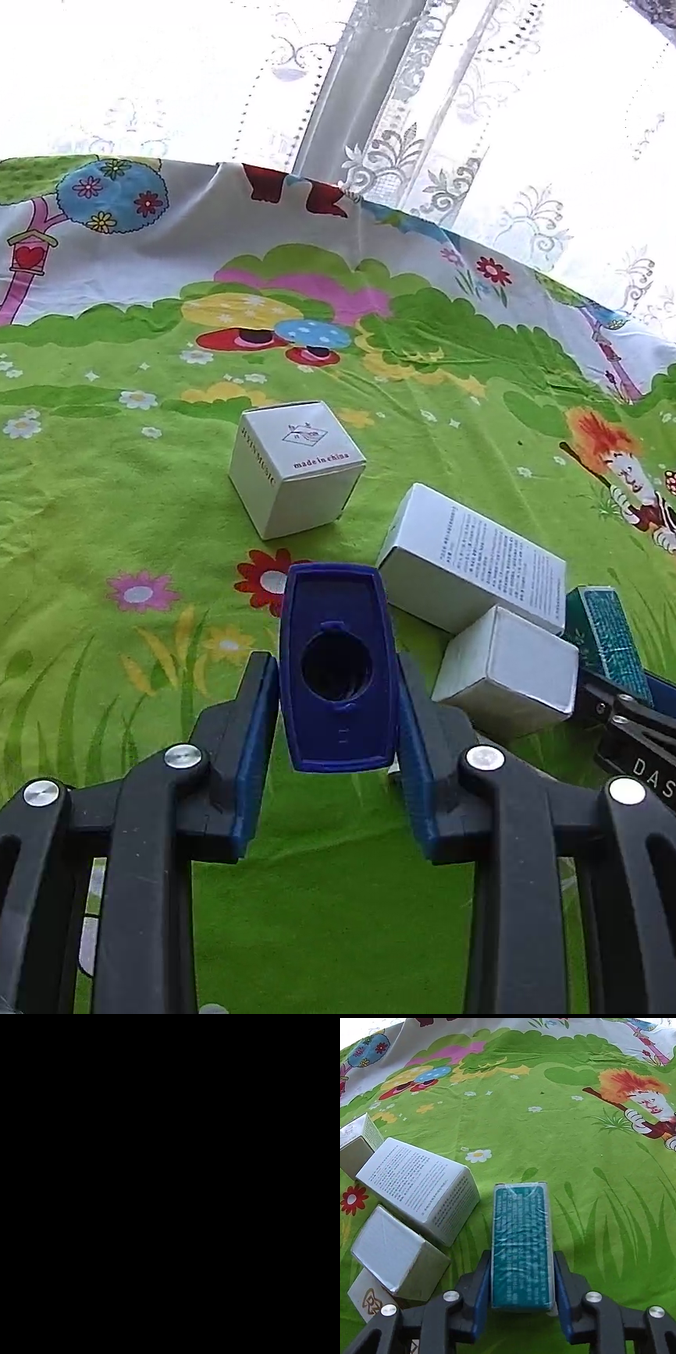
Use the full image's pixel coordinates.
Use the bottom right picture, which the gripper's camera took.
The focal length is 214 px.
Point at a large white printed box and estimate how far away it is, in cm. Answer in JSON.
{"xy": [419, 1186], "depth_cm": 11.0}
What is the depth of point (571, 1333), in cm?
6.5
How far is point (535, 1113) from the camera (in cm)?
19.0
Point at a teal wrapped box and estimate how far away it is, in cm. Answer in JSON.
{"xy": [521, 1228], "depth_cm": 10.7}
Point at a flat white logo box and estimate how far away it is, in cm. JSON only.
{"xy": [369, 1300], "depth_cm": 9.8}
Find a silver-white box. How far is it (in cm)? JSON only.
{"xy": [395, 1252], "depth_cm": 9.0}
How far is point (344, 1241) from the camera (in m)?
0.132
